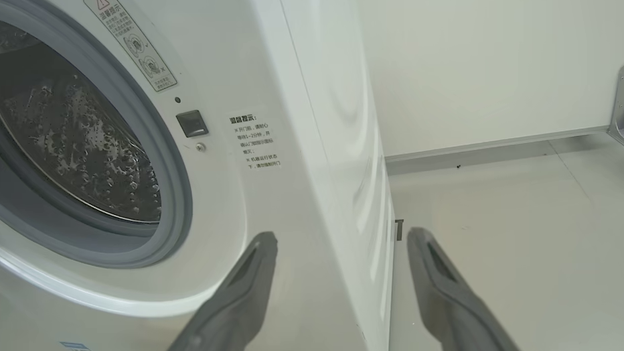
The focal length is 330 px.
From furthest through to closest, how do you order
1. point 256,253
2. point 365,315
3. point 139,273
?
point 139,273, point 365,315, point 256,253

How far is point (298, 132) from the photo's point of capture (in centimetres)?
26.1

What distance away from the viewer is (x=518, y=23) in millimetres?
701

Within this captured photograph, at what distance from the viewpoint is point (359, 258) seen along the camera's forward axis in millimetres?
400

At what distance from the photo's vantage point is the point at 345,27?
17.30 inches

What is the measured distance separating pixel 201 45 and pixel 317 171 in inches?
4.99

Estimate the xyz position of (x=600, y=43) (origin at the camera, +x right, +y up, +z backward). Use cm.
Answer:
(64.1, 29.7, -68.8)

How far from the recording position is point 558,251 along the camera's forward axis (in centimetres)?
58.9

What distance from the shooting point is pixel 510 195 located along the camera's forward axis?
76.0 centimetres

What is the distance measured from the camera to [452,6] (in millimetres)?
711

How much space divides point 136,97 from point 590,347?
25.63 inches

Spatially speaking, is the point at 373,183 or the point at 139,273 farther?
the point at 373,183

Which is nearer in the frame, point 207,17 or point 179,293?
point 207,17

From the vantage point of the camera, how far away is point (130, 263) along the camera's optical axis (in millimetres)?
430

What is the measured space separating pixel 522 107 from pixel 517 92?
0.043 metres

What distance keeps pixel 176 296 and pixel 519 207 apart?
0.713 m

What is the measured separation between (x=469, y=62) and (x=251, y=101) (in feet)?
2.251

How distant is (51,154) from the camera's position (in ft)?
1.657

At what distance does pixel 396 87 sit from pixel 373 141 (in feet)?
1.007

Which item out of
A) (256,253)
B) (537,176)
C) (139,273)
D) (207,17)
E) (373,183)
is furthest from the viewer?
(537,176)

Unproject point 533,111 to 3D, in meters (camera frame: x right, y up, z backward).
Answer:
(0.550, 0.161, -0.787)

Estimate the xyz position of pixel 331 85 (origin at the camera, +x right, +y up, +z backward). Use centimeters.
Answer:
(2.0, 9.1, -34.3)

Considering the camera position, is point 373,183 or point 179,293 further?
point 373,183
